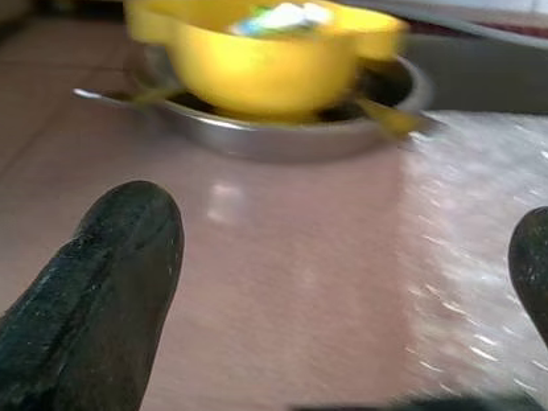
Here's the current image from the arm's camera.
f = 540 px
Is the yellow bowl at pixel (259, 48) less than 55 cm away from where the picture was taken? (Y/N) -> Y
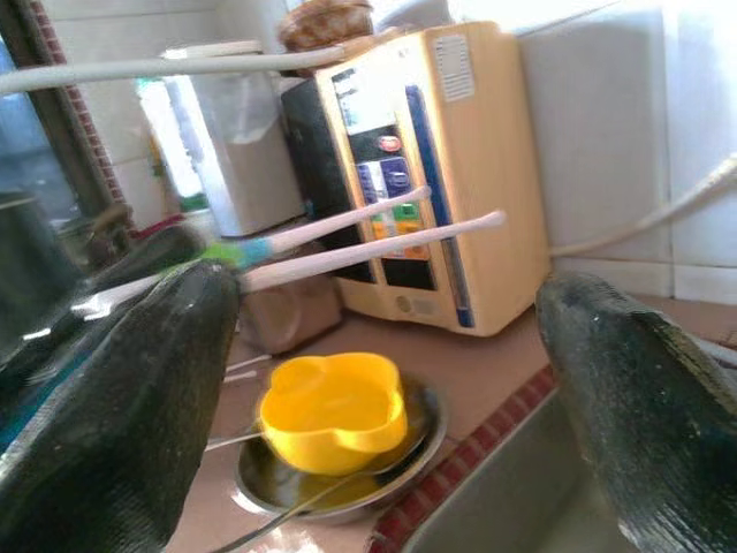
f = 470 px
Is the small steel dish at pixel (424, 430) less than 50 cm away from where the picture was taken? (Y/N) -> Y
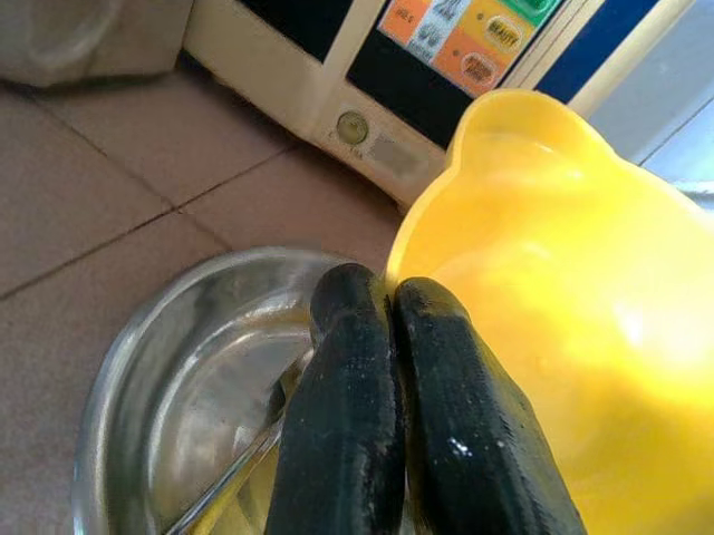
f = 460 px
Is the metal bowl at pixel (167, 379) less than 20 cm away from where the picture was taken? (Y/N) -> Y
